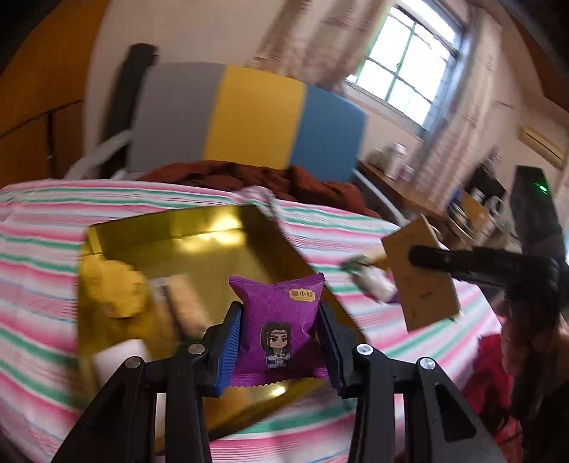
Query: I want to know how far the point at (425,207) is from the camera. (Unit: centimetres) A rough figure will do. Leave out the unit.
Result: 104
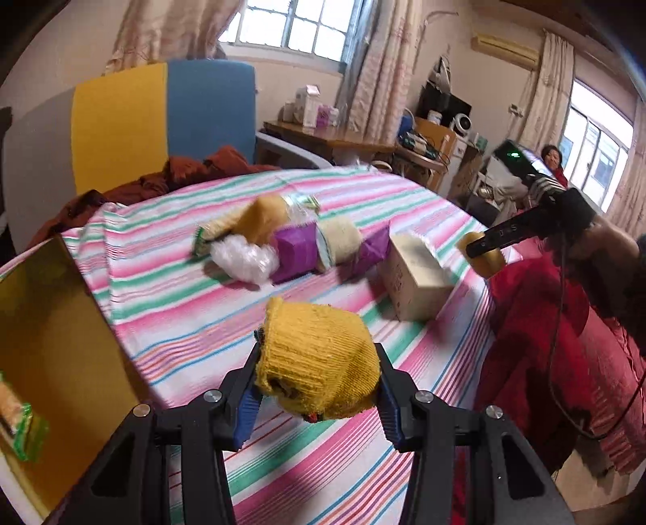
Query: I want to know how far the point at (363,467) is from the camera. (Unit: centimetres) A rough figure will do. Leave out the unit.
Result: 14
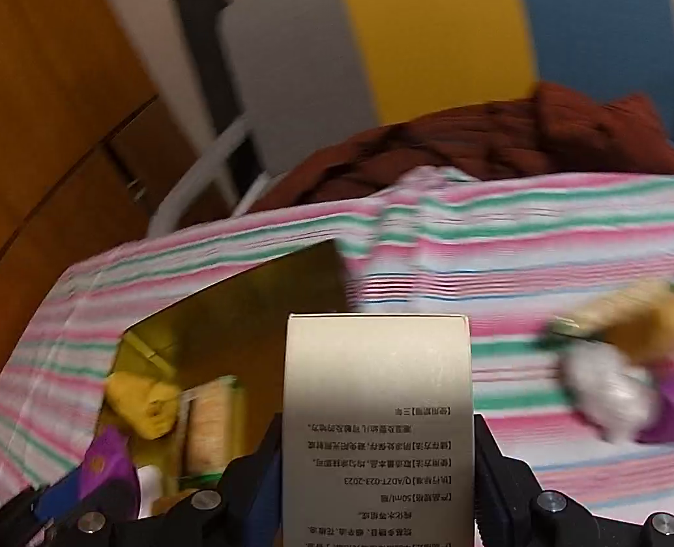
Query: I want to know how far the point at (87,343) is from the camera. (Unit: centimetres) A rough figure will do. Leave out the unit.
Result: 55
